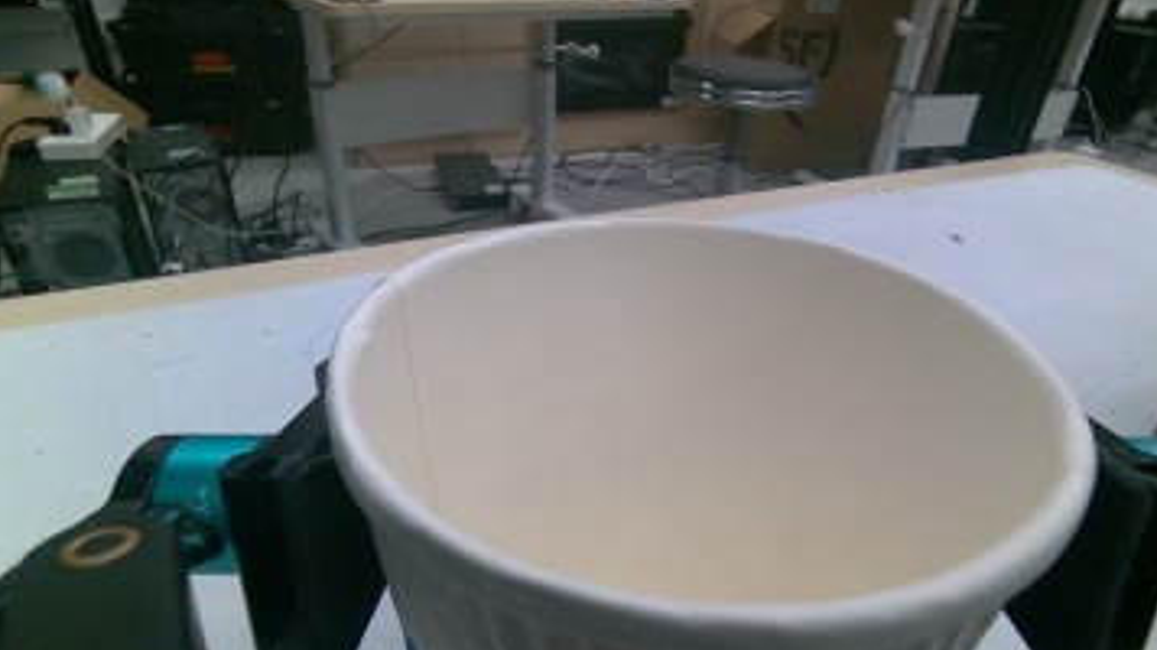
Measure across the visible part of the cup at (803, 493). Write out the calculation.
Real size ≈ 6.3 cm
Edge pixels: (352, 493), (1090, 493)
Apparent size = 1090 - 352 = 738 px
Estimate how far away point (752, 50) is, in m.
2.472
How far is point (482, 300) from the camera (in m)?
0.095
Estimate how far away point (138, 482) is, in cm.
7.4
